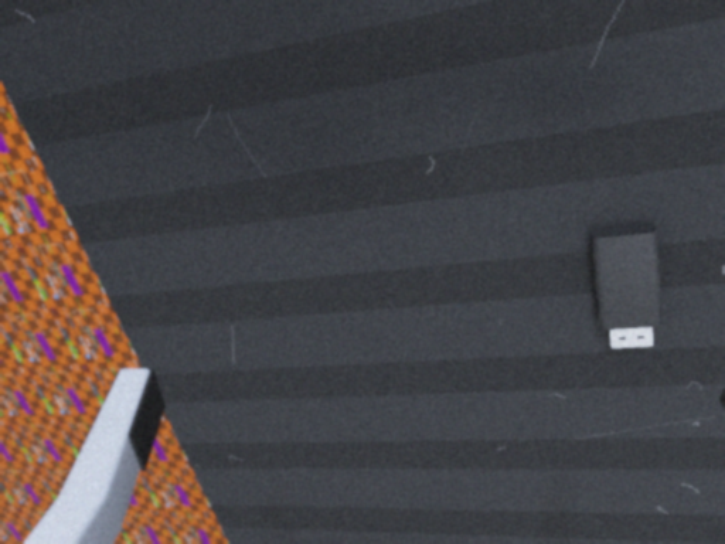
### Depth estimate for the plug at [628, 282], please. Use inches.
9.2

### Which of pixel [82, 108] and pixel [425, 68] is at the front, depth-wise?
pixel [425, 68]

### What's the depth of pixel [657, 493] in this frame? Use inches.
11.3

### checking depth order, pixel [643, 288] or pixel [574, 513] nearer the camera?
pixel [643, 288]

